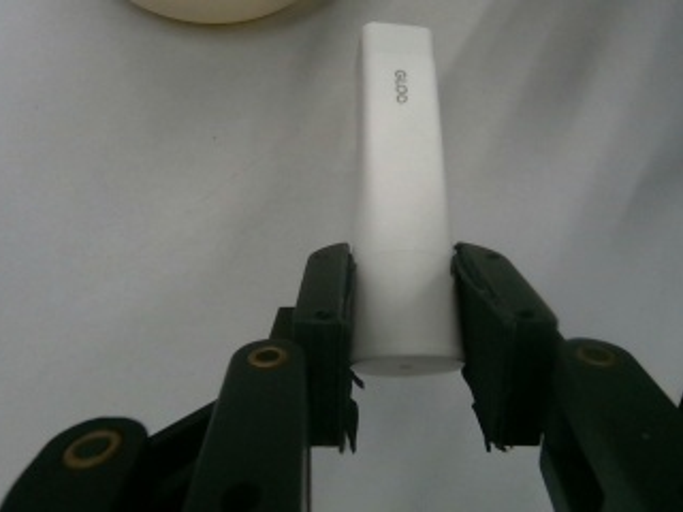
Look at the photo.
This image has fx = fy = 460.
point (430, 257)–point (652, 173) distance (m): 0.136
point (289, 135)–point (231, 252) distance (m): 0.047
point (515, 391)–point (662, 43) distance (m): 0.190
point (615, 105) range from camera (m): 0.177
